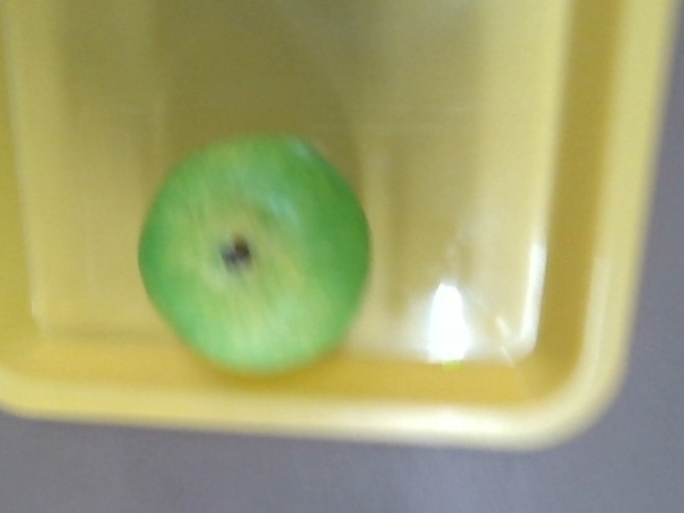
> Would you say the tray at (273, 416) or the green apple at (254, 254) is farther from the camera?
The tray
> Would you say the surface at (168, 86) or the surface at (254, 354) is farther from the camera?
The surface at (168, 86)
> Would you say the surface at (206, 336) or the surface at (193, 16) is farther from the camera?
The surface at (193, 16)
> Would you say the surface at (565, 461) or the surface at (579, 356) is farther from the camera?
The surface at (565, 461)
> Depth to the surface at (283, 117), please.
~24.2 cm
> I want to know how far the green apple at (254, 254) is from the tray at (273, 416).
~8.2 cm
